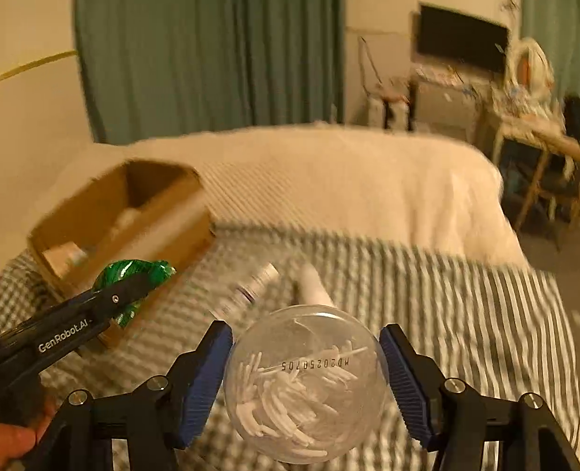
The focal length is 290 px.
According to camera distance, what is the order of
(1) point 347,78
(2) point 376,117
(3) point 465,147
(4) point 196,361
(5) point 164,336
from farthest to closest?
(1) point 347,78 > (2) point 376,117 > (3) point 465,147 > (5) point 164,336 > (4) point 196,361

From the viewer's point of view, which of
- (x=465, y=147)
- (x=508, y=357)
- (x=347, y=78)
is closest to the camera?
(x=508, y=357)

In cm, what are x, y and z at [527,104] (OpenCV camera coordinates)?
(175.0, -102.9, 146.2)

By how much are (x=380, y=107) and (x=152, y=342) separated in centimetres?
184.2

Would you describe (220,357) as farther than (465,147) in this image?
No

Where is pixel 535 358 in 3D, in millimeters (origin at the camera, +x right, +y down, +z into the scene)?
(306, 150, 240)

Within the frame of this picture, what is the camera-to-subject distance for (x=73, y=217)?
1.409 ft

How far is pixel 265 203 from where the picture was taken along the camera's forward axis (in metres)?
0.549

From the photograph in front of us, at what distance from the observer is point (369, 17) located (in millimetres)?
1681

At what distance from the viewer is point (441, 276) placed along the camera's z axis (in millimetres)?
384

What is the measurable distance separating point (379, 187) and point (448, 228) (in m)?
0.159

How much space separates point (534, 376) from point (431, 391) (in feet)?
1.032

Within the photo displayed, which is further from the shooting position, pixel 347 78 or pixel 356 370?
pixel 347 78

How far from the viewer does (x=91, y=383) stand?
0.277 metres

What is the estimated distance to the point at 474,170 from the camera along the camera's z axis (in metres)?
0.582

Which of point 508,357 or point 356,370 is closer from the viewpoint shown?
point 356,370

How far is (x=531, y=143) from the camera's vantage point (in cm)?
133.6

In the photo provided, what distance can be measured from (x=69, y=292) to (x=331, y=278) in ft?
1.168

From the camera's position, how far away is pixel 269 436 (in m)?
0.092

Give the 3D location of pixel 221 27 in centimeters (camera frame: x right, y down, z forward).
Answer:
(-56.5, -165.9, 182.7)

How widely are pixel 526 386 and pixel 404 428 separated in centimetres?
15.7

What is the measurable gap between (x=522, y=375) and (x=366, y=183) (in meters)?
0.440

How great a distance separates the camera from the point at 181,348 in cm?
33.3
